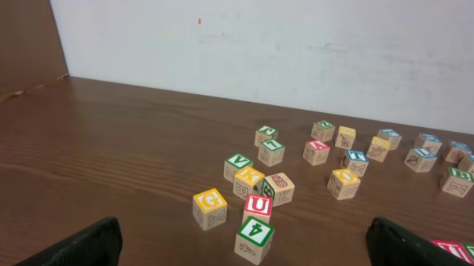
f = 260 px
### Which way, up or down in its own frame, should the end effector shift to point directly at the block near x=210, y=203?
Down.

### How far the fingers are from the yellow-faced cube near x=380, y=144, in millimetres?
Approximately 419 mm.

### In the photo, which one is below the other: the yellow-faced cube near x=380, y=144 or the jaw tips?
The jaw tips.

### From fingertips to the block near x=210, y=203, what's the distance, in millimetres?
roughly 199 mm

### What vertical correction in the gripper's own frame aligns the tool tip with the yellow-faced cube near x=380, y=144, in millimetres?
Down 125 mm.

